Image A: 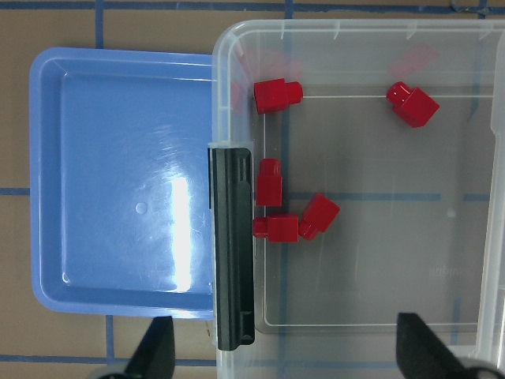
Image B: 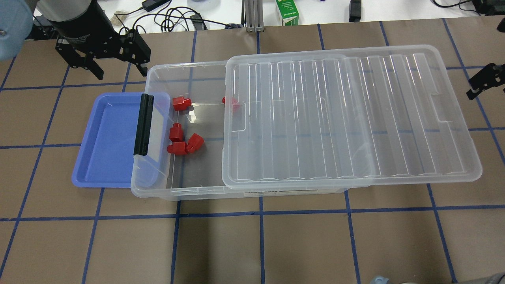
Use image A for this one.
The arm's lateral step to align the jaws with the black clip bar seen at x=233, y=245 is 3.1cm left.
